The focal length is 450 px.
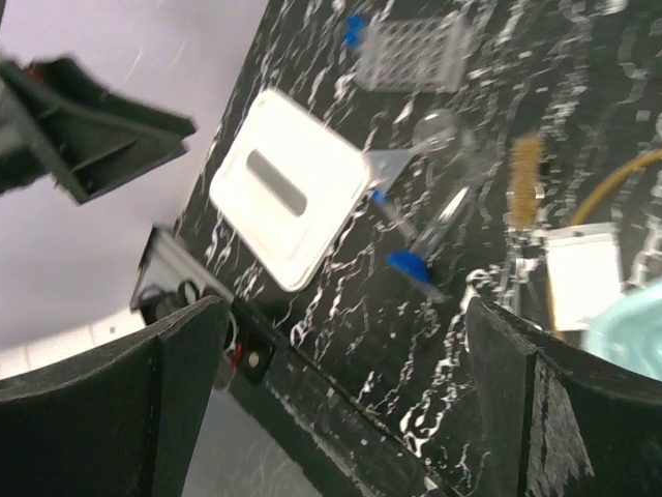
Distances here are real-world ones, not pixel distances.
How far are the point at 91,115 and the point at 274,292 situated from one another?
0.391 metres

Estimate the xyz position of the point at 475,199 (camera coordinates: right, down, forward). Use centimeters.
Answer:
(16.0, -5.4, 48.4)

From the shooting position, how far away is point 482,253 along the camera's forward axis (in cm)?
47.0

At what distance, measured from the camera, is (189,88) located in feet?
2.726

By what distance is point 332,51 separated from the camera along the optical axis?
0.666 metres

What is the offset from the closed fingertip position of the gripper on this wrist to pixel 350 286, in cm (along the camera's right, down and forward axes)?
(2.1, 3.0, 43.2)

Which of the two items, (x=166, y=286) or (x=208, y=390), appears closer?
(x=208, y=390)

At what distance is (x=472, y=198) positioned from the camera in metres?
0.487

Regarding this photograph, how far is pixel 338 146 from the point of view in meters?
0.616

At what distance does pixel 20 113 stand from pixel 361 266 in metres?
0.376

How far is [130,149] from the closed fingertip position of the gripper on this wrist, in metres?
0.260

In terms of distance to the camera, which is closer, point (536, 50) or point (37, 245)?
point (536, 50)

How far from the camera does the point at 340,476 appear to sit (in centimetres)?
54.6

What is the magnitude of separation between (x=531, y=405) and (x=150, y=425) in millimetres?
80

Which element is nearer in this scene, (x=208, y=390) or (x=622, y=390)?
(x=622, y=390)

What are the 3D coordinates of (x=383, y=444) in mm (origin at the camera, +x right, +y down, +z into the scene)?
(62, 229, 516)

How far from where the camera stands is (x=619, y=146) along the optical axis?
1.302ft

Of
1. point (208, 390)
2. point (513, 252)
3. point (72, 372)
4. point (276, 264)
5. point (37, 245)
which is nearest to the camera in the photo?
point (72, 372)

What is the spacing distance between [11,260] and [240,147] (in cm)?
41.8

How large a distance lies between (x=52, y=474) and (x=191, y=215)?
2.654 feet

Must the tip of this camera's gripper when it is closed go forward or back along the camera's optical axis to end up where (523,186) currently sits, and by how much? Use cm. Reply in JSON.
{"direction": "forward", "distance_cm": 27.2}

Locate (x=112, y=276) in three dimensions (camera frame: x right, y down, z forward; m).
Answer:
(-0.421, 0.055, 0.900)

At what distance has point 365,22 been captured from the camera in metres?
0.631

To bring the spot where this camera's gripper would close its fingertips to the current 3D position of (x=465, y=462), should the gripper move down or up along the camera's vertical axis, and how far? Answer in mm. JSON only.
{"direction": "down", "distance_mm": 201}

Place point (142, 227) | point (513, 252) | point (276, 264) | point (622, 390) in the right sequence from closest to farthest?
point (622, 390) → point (513, 252) → point (276, 264) → point (142, 227)

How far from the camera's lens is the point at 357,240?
1.918ft

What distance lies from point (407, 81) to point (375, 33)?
0.311 feet
